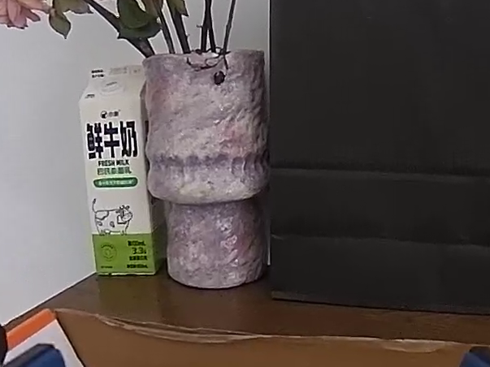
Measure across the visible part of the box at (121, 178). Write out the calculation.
Actual size ≈ 23.1 cm
Edges: (110, 68), (131, 274)
Apparent size = √((131 − 110)² + (274 − 68)²) = 207 px
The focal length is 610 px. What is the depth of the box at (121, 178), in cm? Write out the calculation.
Distance = focal length × actual size / apparent size = 610 × 23.1 / 207 = 68.1 cm
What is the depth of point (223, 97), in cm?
56.5
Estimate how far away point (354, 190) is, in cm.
54.2
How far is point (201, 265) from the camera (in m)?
0.620
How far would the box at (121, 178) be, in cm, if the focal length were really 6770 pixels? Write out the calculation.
Distance = focal length × actual size / apparent size = 6770 × 23.1 / 207 = 755.5 cm
